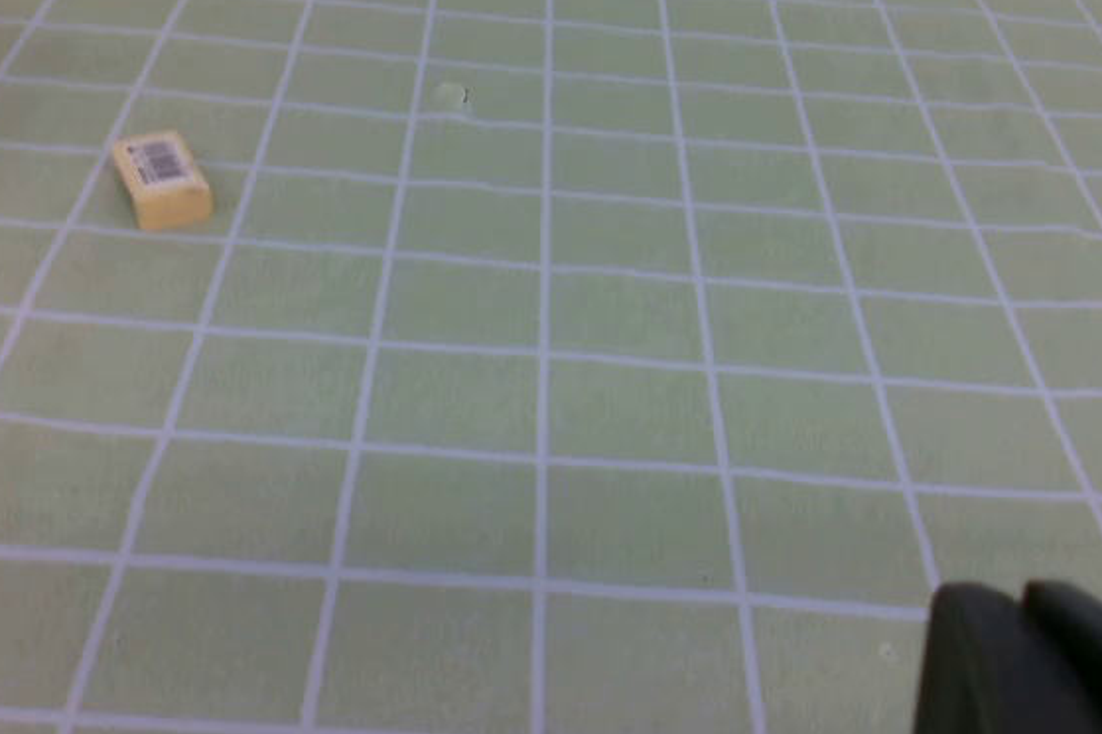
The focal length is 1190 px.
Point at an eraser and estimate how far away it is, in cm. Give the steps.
Position in the image: (170, 194)
Endpoints: (128, 192), (196, 166)
Size in pixels = sqrt((196 - 128)**2 + (192 - 166)**2) = 73 px
Physical size ~ 2.2 cm
Depth = focal length * physical size / size in pixels = 1190 * 2.2 / 73 = 35.9 cm
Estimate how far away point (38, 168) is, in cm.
39.1
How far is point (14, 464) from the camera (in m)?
0.303
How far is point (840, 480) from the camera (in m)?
0.330
